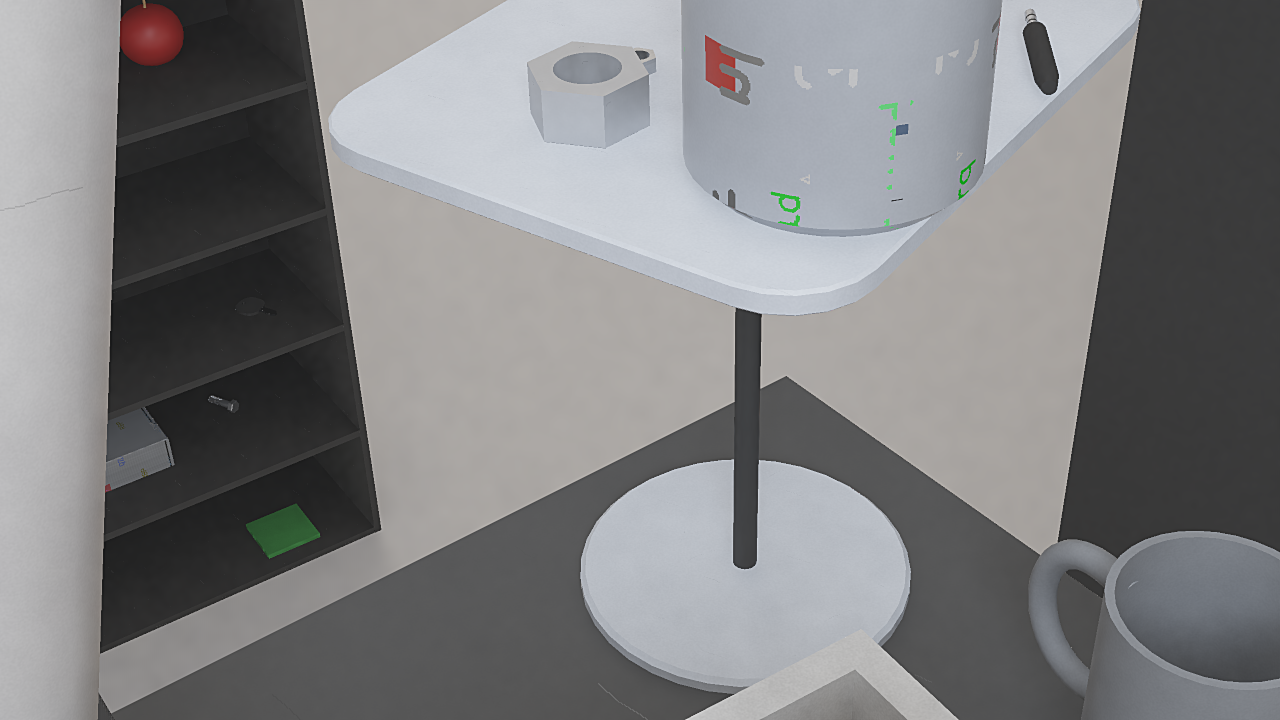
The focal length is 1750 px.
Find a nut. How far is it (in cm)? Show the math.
Pixel: (589, 94)
Edges: (529, 94), (648, 94)
Size in the image = 648 - 529 = 119 px
Real size ≈ 3.4 cm
Distance from the camera = focal length · real size / size in the image = 1750 · 3.4 / 119 = 50.0 cm
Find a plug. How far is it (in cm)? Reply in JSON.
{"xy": [1040, 54], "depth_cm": 53.2}
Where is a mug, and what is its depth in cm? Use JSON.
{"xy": [1179, 618], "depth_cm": 58.5}
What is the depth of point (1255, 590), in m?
0.567
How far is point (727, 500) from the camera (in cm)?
71.1
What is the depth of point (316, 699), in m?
0.639
